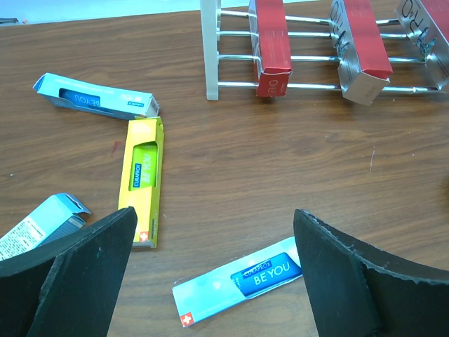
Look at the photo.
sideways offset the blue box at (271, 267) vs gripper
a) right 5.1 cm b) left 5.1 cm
a) right 5.1 cm
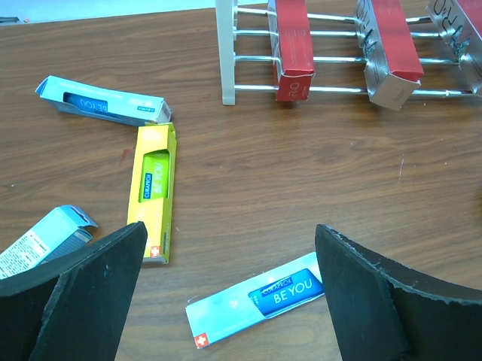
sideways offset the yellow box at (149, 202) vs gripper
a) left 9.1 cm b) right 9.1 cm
a) left 9.1 cm
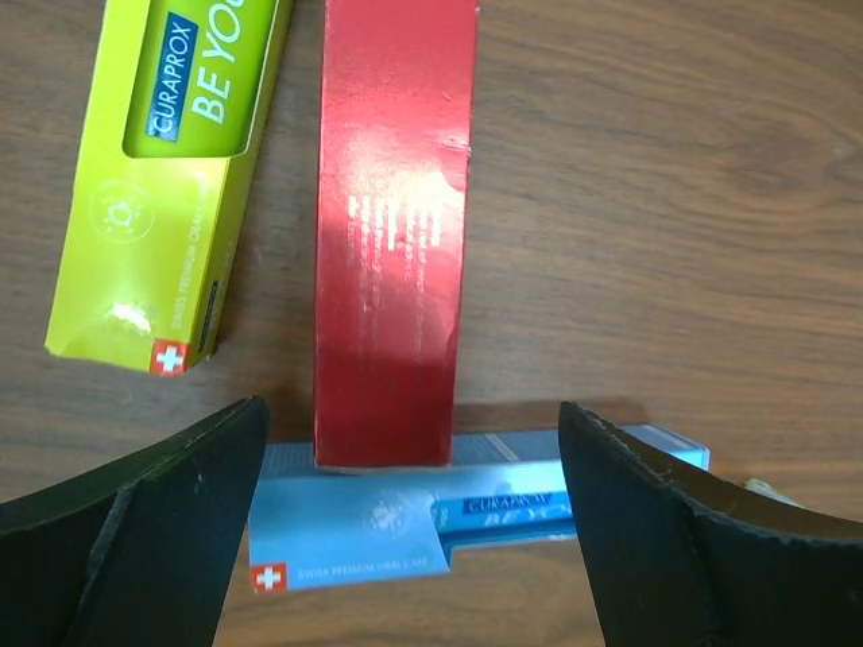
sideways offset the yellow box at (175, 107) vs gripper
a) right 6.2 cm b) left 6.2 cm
b) left 6.2 cm
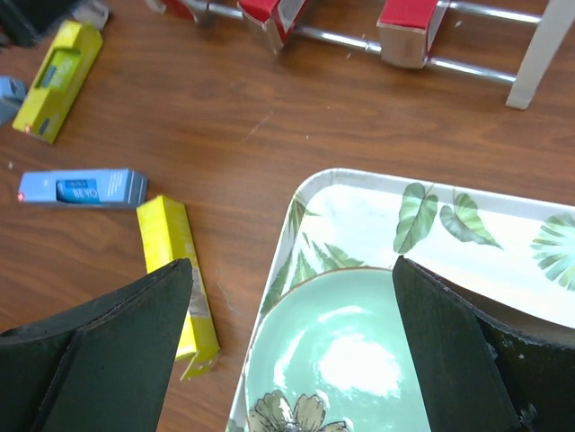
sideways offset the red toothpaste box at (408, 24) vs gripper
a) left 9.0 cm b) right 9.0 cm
b) right 9.0 cm
